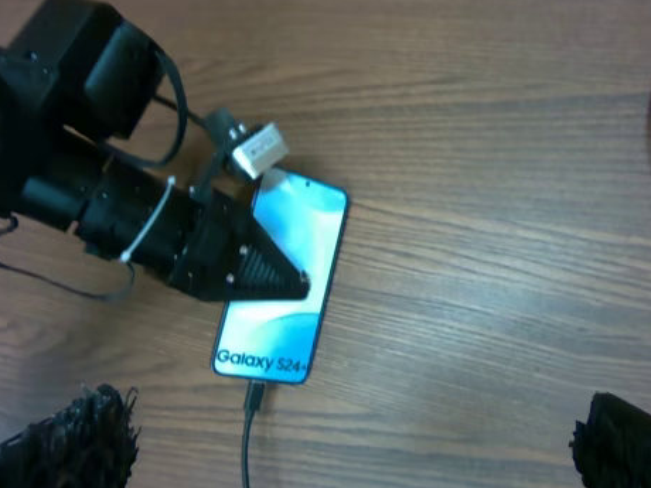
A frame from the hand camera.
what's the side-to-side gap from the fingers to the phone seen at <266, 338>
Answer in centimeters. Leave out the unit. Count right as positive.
-7.6

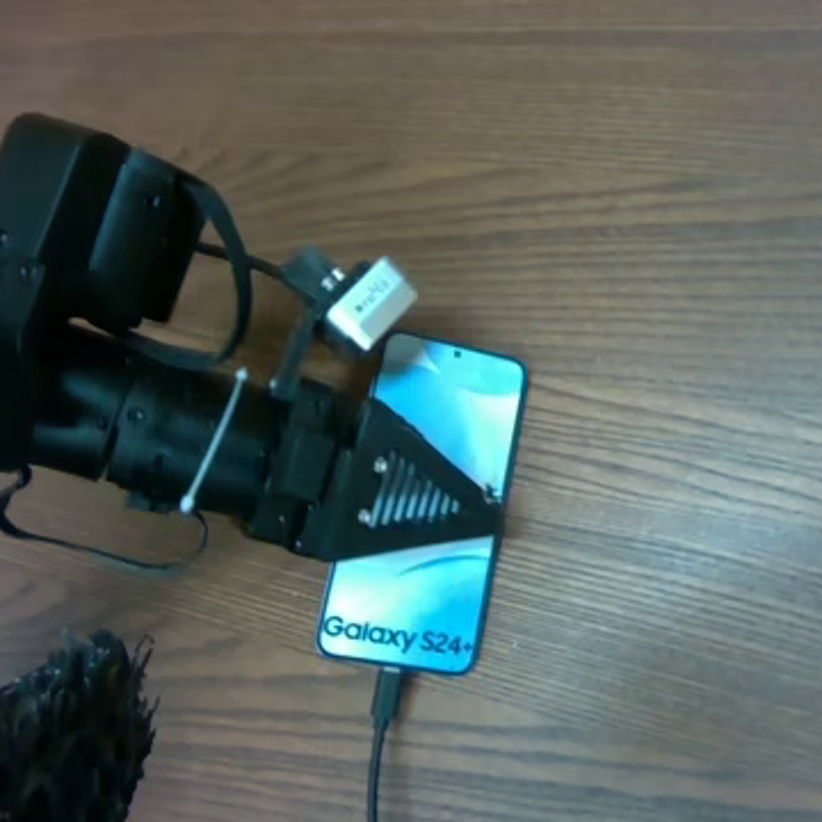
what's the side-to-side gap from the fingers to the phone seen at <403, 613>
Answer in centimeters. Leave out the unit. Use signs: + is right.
-5.8

